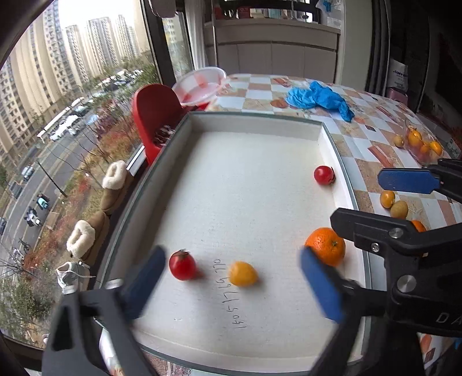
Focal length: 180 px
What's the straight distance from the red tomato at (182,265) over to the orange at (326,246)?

My estimate is 0.111 metres.

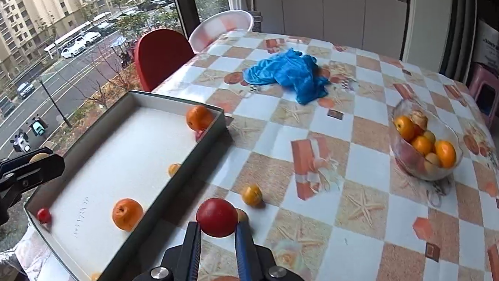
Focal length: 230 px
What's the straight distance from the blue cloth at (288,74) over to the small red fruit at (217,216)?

My estimate is 0.333 metres.

